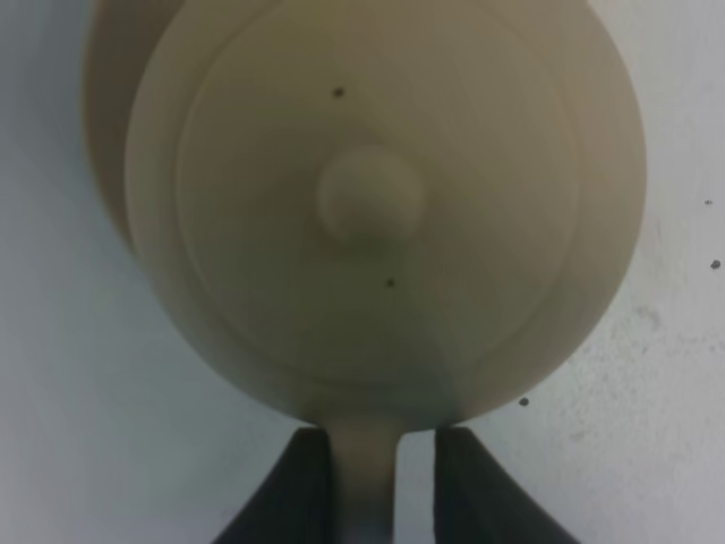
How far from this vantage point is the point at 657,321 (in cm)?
17.3

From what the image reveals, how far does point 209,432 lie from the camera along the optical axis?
18.4 centimetres

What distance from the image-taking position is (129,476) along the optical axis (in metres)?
0.188

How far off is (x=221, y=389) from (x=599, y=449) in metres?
0.101

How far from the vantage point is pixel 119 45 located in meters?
0.151

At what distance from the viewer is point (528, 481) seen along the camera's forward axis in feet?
0.612

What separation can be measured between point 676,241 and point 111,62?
5.39 inches

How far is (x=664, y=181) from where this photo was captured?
162 millimetres

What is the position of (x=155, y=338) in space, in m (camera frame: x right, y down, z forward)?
(-0.052, 0.018, 0.176)

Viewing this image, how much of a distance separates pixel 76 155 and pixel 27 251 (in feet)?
0.091

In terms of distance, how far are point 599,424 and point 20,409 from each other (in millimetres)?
152

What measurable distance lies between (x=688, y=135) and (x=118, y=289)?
140 millimetres

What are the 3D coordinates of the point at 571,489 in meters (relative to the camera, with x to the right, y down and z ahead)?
(0.057, 0.059, 0.188)

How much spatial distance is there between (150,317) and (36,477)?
2.30 inches

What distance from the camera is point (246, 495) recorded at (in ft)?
0.622

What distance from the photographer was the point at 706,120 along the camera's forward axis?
0.158m

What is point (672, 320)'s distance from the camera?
173 millimetres

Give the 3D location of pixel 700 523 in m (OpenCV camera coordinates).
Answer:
(0.093, 0.070, 0.191)
